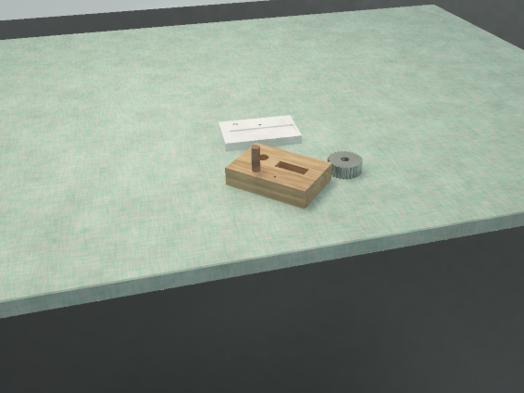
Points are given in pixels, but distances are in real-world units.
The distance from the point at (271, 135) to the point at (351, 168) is 7 inches.
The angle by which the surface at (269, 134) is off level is 3 deg.
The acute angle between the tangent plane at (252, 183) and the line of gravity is 0 deg.
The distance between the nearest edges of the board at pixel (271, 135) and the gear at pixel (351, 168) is 4 inches.
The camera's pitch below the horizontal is 33 deg.
